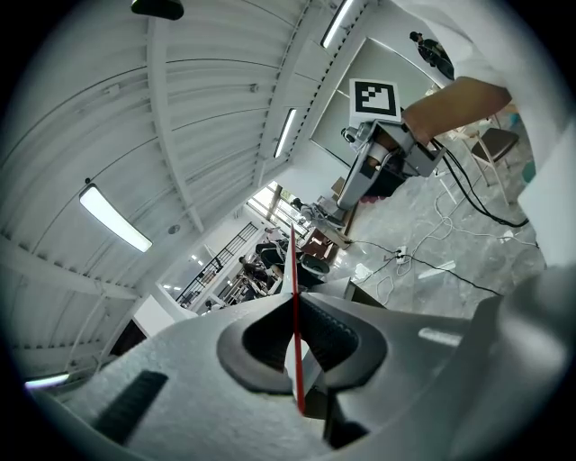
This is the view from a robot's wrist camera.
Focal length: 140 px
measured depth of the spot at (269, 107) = 2012 millimeters
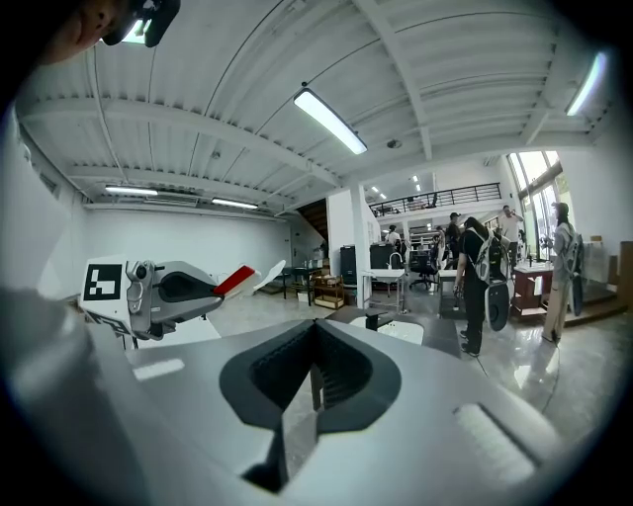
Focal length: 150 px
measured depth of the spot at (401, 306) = 2622 millimeters
